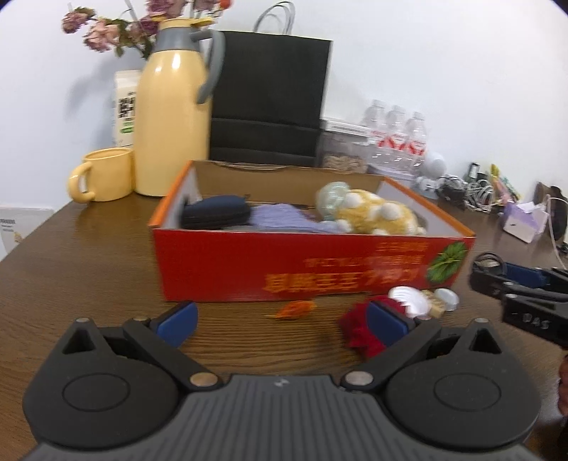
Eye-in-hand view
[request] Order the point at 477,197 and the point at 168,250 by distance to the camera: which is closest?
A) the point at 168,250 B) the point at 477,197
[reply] A)
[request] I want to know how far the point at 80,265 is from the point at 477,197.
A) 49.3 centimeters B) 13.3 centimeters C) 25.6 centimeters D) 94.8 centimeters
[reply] D)
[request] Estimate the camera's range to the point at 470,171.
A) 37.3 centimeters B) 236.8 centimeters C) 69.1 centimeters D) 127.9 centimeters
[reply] C)
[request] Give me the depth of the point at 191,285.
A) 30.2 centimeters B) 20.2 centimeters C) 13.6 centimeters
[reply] B)
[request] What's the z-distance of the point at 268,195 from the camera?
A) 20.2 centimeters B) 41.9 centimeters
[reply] B)
